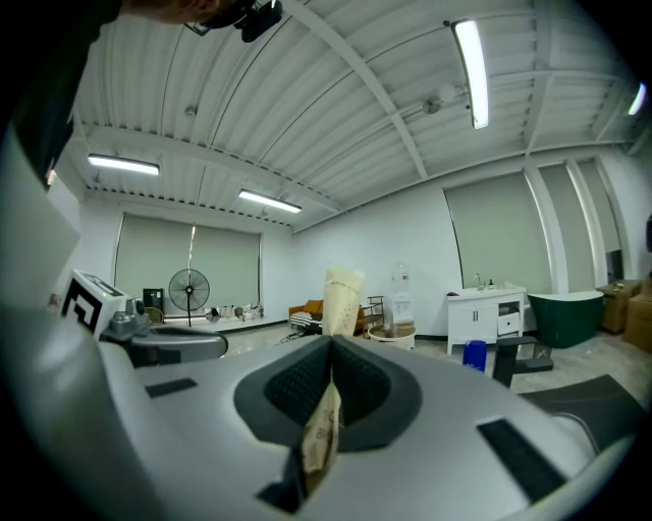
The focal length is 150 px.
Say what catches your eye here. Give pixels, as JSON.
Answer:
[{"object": "tube", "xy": [343, 298]}]

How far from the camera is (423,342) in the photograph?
2.17m

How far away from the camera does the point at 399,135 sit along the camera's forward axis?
5.492 ft

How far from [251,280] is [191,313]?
1792 mm

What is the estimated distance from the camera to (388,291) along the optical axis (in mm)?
2847

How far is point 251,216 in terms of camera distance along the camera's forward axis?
13.226 ft

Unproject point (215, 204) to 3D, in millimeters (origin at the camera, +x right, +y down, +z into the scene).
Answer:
(-2742, -1336, 3110)

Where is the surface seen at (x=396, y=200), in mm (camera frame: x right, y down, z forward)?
(1373, -1182, 2864)

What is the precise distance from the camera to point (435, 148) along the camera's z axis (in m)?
1.79

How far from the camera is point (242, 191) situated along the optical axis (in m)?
2.20

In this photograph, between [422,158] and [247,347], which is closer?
[422,158]

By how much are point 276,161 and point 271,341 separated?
3305mm

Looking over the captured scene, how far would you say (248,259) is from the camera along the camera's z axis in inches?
160.10

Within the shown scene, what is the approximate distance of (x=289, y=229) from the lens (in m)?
4.95

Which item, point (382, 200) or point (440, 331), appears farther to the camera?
point (382, 200)

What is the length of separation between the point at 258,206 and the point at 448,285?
4333 millimetres

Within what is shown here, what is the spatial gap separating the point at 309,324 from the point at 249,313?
176.9 cm

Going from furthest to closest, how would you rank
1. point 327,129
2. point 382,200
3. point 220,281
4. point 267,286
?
point 267,286 > point 220,281 > point 382,200 > point 327,129
